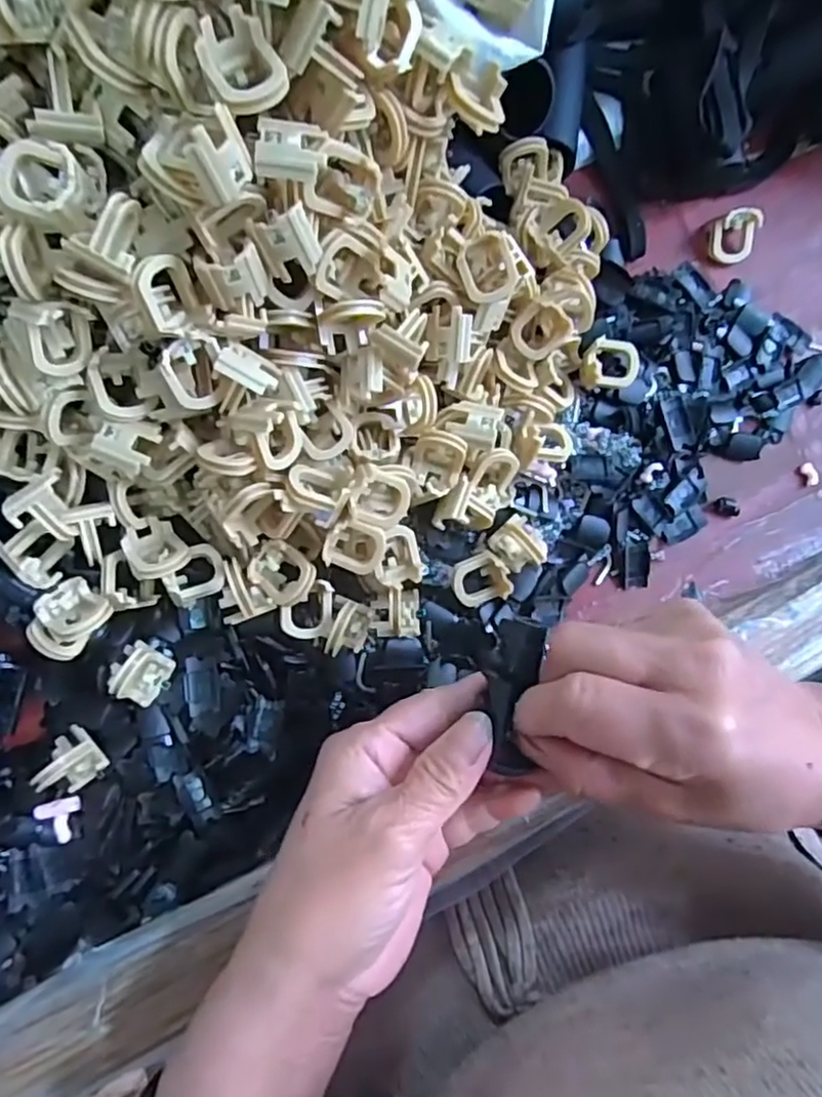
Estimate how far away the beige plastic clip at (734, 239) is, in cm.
33.7
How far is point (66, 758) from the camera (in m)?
0.249
